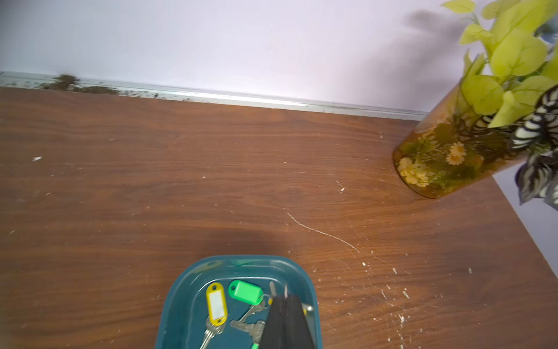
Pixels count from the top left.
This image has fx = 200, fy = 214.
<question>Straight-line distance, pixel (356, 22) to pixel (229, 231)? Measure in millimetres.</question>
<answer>413 millimetres.</answer>
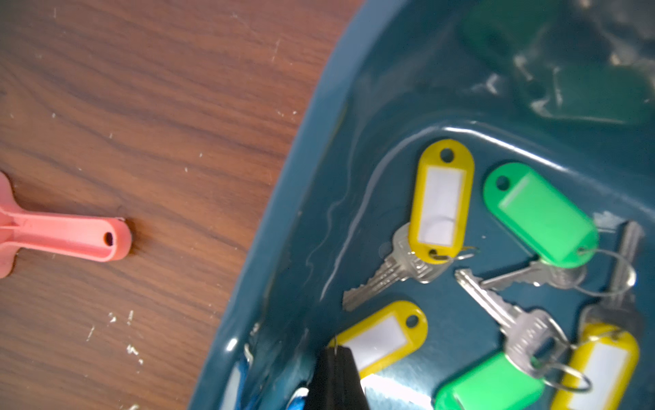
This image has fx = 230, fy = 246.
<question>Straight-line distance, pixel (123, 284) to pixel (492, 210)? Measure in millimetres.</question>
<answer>175 millimetres.</answer>
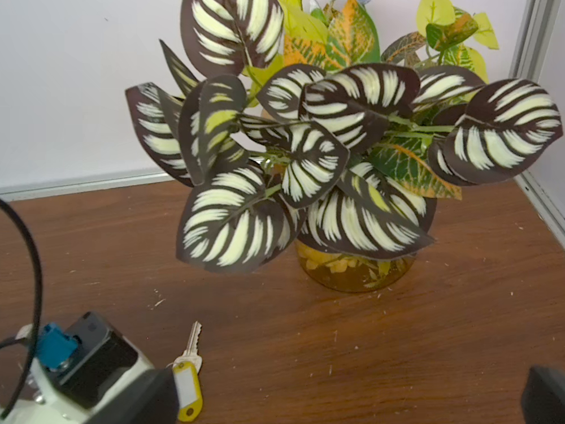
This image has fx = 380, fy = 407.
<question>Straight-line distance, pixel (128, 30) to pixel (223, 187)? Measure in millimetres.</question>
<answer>361 millimetres.</answer>
